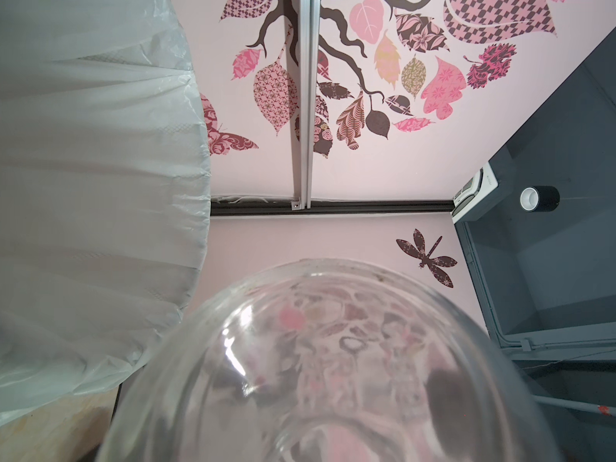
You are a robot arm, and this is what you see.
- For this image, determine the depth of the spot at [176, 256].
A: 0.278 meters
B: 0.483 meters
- A
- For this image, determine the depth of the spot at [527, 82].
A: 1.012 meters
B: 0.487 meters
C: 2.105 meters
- B
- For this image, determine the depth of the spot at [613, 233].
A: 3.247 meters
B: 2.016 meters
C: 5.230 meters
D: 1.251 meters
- B
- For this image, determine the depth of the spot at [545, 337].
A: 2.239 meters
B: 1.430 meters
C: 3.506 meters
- A
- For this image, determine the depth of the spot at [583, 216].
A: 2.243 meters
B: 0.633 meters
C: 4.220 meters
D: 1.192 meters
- A
